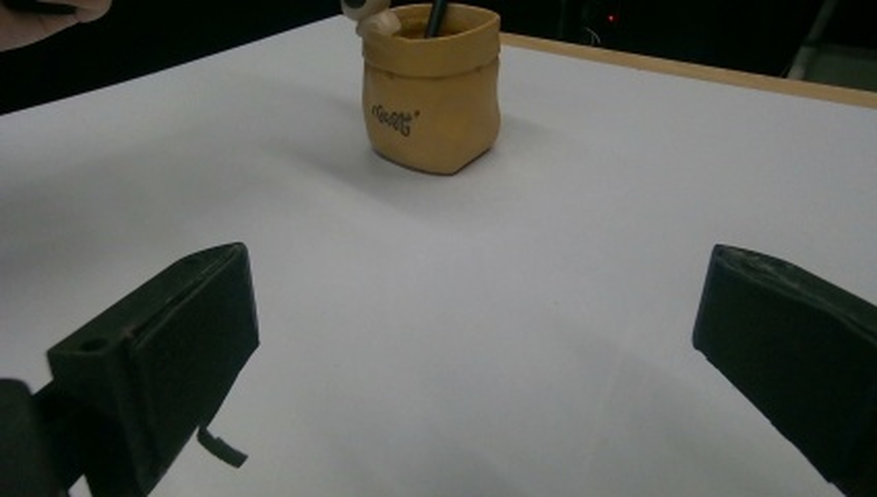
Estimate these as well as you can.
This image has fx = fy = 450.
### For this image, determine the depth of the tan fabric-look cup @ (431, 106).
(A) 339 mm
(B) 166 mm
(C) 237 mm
(C)

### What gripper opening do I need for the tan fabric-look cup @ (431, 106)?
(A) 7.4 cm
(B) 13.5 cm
(A)

